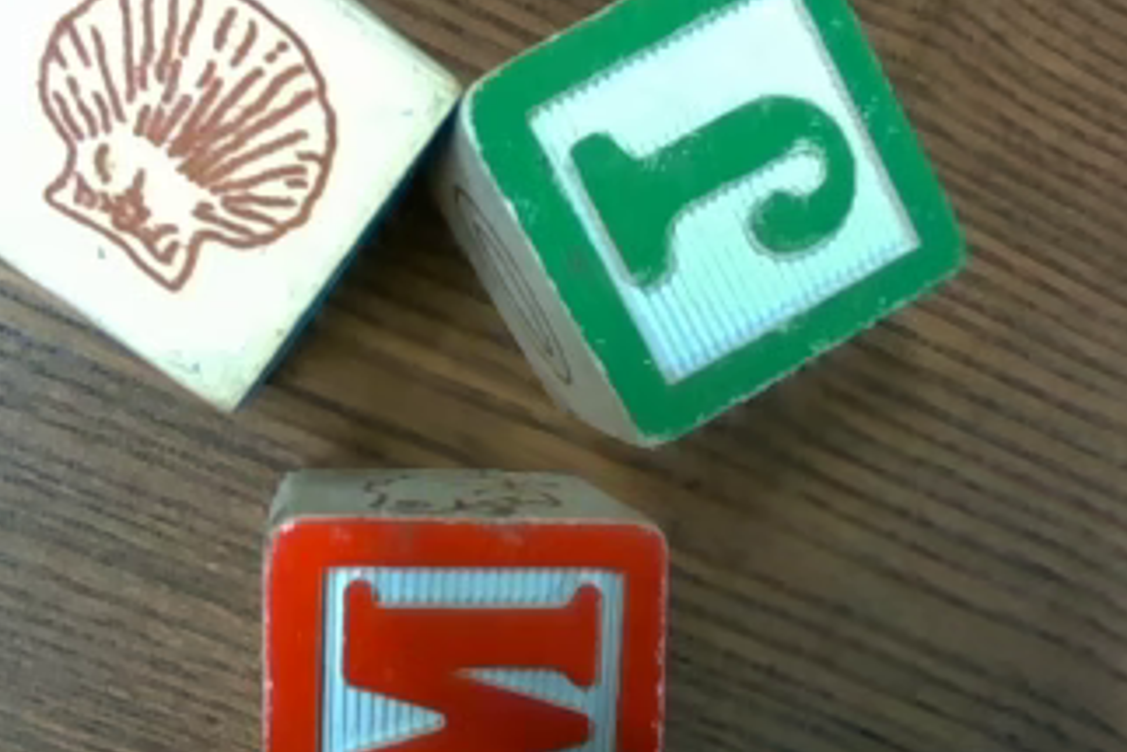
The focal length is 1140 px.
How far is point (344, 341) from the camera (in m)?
0.111
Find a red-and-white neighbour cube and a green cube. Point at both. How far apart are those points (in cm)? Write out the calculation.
Red-and-white neighbour cube: at (463, 582), depth ≈ 8.3 cm
Green cube: at (691, 197), depth ≈ 8.3 cm
Gap across the image ≈ 3.3 cm
Depth gap = 8.3 - 8.3 = 0.0 cm
Distance = √(gap across the image² + depth gap²) = √(3.3² + 0.0²) = 3.3 cm
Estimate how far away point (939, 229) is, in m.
0.086
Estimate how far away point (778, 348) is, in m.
0.085
